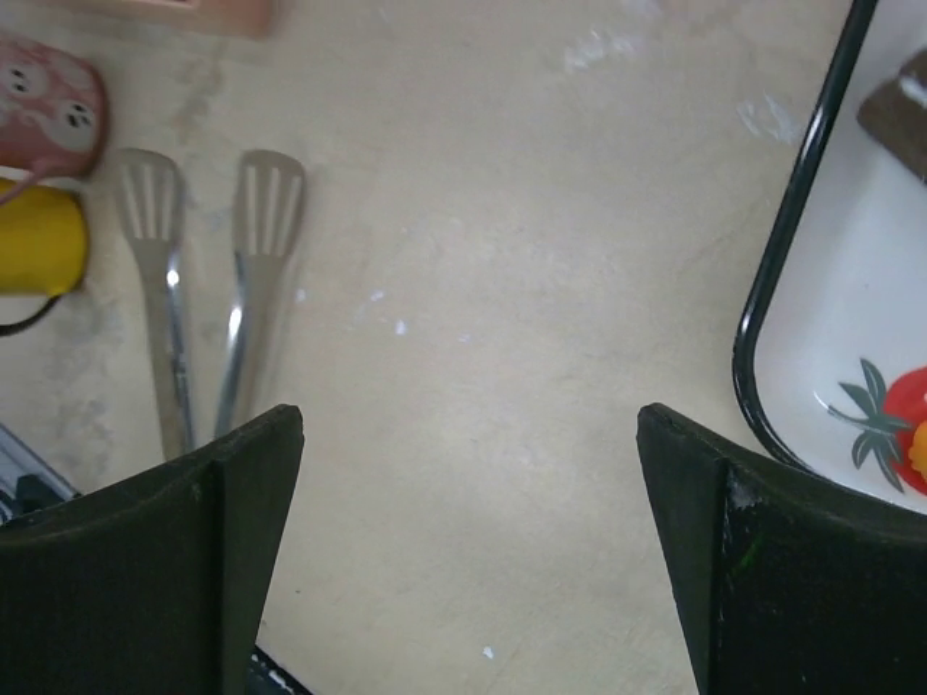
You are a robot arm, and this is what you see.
Right or left: which way would the pink mug at pixel (52, 94) need to move to be horizontally centred in the frame?
=> Right
Seen in this image, does the gripper lie right or left of the yellow mug at pixel (44, 228)?
=> Right
Taking the pink mug at pixel (52, 94) as the starting point, is the yellow mug at pixel (44, 228) up or down in the frame?
=> Down
If we drive the gripper forward 6 inches, do the fingertips go past the point where they'd be even with the yellow mug at pixel (44, 228)?
=> No
If we drive the gripper forward 5 inches, do the fingertips stop short of the point where they'd be even with the pink mug at pixel (52, 94)?
=> Yes
